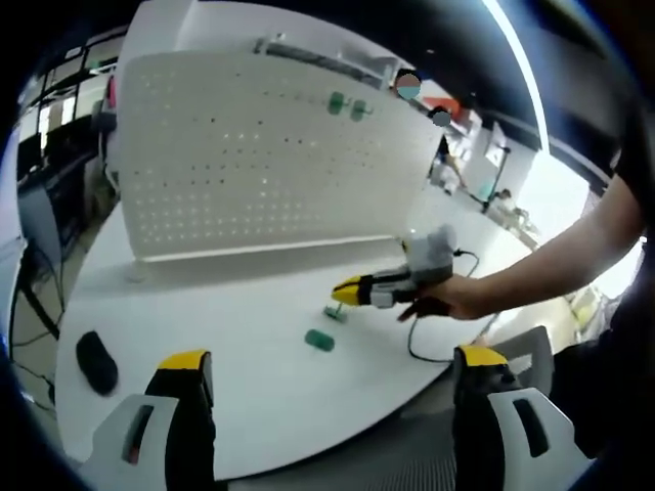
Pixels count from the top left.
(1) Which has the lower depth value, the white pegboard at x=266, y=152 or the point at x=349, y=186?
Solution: The white pegboard at x=266, y=152
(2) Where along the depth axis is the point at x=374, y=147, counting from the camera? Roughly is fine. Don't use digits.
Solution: Four hundred twenty-four millimetres
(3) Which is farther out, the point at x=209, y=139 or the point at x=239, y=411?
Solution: The point at x=209, y=139
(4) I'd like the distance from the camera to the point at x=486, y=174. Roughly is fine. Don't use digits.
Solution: Three thousand seven hundred eighty millimetres
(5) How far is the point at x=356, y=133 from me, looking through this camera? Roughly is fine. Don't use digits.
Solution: Three hundred eighty-three millimetres
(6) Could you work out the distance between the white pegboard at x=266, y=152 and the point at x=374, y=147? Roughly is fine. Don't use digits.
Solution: Two hundred twenty-nine millimetres
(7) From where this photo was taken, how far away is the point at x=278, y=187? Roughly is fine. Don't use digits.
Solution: Three hundred eighty millimetres
